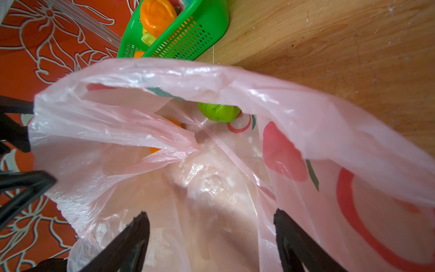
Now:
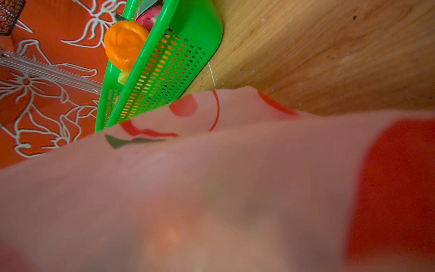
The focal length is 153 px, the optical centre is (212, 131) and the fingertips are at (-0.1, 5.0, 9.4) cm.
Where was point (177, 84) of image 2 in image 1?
[187, 54]
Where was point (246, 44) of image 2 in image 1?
[240, 40]
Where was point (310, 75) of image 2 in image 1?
[264, 71]
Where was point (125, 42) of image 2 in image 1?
[156, 13]
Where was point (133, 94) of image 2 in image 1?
[154, 53]
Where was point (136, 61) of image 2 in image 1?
[164, 31]
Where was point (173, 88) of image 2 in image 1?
[183, 57]
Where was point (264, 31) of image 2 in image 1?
[252, 35]
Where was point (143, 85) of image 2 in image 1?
[163, 48]
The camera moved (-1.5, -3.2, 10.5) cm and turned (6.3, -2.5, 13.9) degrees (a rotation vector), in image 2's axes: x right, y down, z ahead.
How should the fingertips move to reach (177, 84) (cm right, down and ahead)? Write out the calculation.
In image 1: (187, 54)
Lens distortion: small
Corrected for the turn = (187, 54) rotated by (-6.3, 2.5, -13.9) degrees = (180, 81)
Parallax in x = 180 − 177 = 3 px, too small to triangulate
Depth ≈ 25.4 cm
Right of the camera ≈ -5.8 cm
Down from the camera ≈ -7.4 cm
Offset = (right, down, depth) − fingertips = (-5.8, -7.4, 25.4) − (-0.1, 5.0, 9.4) = (-5.7, -12.4, 16.0) cm
Between the fingers? no
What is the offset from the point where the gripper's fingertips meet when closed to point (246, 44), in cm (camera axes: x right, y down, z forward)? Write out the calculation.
In image 1: (240, 40)
Lens distortion: small, but non-square pixels can throw off triangulation
Depth ≈ 19.5 cm
Right of the camera ≈ 4.4 cm
Down from the camera ≈ -10.5 cm
Offset = (right, down, depth) − fingertips = (4.4, -10.5, 19.5) − (-0.1, 5.0, 9.4) = (4.5, -15.5, 10.1) cm
Between the fingers? no
